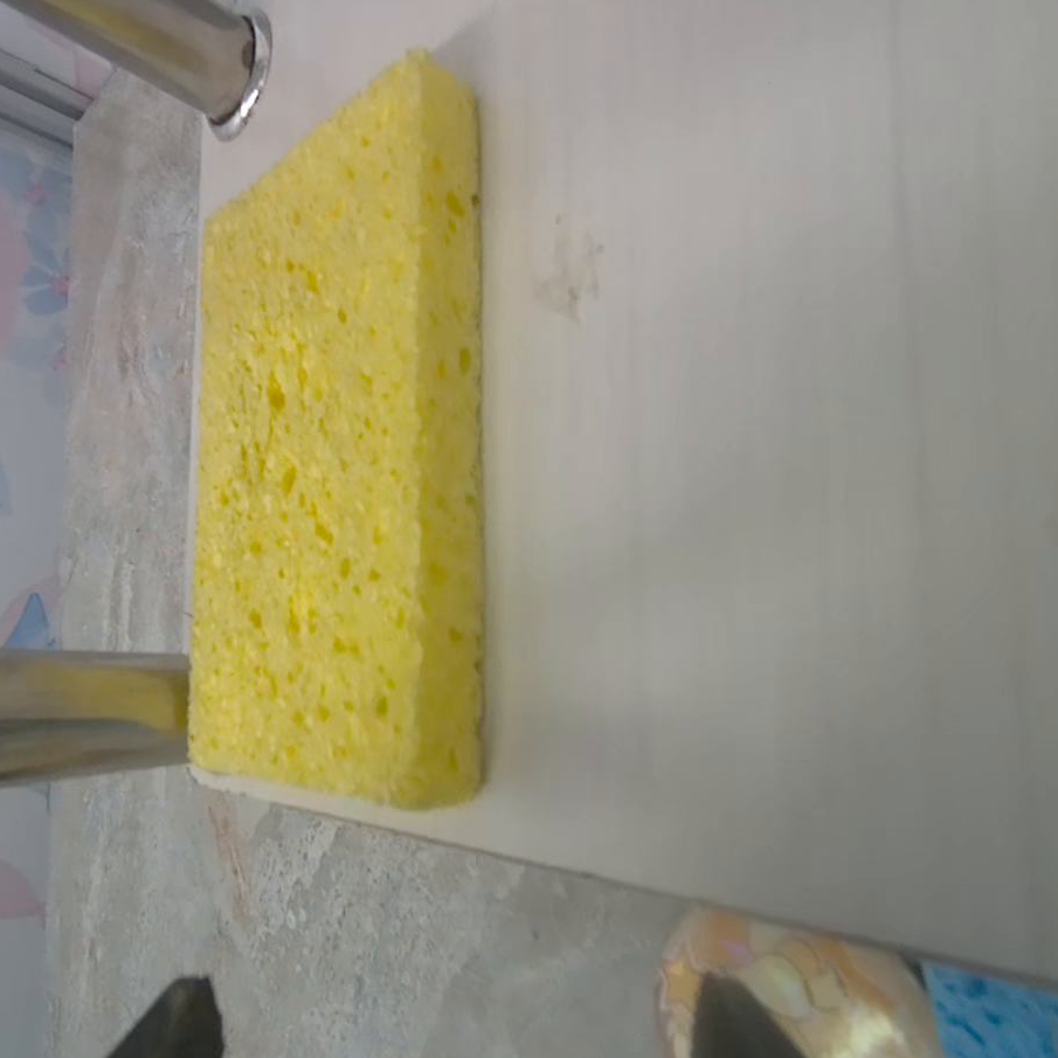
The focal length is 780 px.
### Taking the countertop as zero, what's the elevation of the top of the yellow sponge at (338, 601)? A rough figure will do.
8 cm.

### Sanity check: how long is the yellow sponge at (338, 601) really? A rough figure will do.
12 cm.

